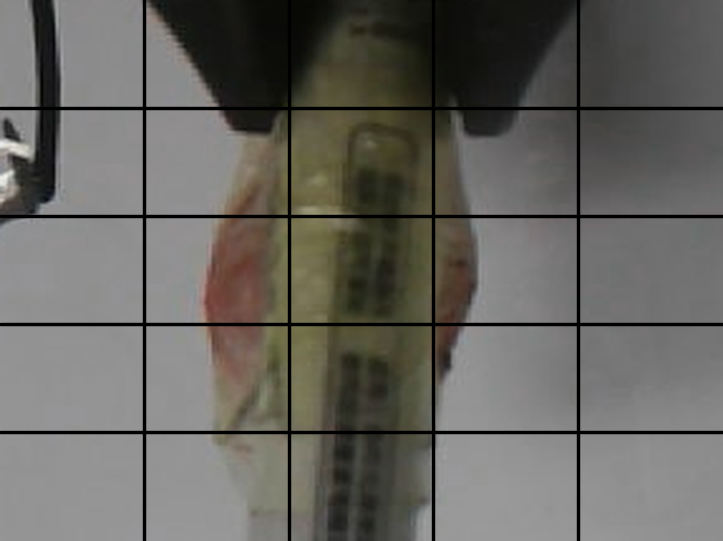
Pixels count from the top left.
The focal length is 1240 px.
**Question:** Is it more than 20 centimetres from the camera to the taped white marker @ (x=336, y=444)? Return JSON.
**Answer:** {"answer": false}

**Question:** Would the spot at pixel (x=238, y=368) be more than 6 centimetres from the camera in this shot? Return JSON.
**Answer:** {"answer": true}

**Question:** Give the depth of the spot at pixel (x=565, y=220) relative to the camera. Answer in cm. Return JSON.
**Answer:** {"answer_cm": 16.7}

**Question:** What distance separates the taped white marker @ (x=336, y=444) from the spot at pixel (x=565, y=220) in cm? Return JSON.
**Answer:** {"answer_cm": 8.1}

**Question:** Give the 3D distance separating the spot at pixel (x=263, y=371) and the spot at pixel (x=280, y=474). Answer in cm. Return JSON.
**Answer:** {"answer_cm": 1.0}

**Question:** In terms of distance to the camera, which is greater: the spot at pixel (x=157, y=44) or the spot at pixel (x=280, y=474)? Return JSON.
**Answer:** {"answer": "spot at pixel (x=157, y=44)"}

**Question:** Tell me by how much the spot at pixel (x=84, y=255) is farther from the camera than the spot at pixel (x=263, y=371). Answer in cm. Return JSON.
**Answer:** {"answer_cm": 10.0}

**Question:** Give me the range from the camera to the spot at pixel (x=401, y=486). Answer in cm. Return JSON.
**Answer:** {"answer_cm": 9.5}

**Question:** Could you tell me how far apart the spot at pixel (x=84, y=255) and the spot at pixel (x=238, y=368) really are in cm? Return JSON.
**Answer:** {"answer_cm": 8.7}

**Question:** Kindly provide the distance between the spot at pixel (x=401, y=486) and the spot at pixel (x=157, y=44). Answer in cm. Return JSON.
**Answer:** {"answer_cm": 11.9}

